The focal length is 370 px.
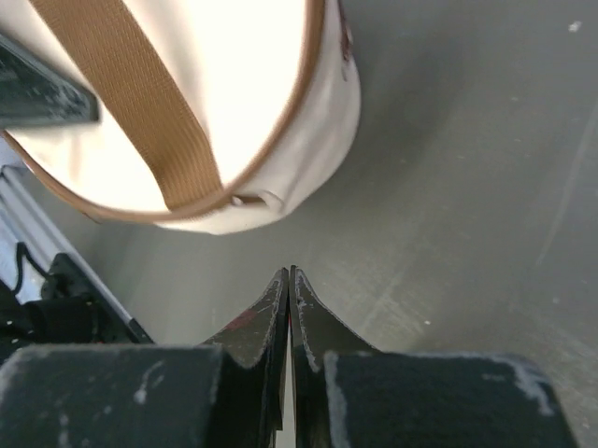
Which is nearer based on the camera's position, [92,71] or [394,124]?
[92,71]

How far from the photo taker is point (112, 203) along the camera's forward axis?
16.3 centimetres

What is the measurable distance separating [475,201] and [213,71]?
0.19 meters

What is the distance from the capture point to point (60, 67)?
16.3 centimetres

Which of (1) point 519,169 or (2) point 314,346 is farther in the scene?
(1) point 519,169

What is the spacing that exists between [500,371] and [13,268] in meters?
0.65

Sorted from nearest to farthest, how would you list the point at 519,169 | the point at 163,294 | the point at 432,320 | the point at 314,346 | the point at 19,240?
the point at 314,346, the point at 519,169, the point at 432,320, the point at 163,294, the point at 19,240

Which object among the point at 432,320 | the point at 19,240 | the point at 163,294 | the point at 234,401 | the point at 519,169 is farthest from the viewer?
the point at 19,240

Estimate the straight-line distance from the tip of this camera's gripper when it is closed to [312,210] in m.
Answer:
0.16

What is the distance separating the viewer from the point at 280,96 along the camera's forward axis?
13.3 centimetres

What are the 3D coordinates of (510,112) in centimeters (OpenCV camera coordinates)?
(13.9, -7.6, 23.9)

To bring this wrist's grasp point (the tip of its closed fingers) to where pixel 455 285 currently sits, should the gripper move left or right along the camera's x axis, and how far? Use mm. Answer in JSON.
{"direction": "right", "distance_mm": 111}

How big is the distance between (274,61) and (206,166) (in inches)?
1.90

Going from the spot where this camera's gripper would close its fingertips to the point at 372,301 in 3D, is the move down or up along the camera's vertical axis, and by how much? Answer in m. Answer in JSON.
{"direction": "down", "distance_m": 0.036}

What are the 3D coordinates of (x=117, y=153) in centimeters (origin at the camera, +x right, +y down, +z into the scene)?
(-8.2, -3.3, 16.4)

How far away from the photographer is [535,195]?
0.753 ft

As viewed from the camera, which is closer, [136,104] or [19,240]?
[136,104]

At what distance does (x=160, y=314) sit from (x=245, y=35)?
32.0 cm

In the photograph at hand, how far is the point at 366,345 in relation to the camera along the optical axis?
0.08 m

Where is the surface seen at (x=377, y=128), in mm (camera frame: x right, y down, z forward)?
(61, -76, 281)

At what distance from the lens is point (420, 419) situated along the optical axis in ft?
0.10

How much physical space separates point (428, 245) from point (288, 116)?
0.543ft

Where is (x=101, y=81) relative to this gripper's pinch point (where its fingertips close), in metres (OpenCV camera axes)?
(-0.078, -0.081, 0.002)

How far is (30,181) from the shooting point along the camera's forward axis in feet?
1.71

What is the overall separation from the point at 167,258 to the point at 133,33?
268 millimetres

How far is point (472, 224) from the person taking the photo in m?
0.25

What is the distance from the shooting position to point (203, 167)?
0.484 feet
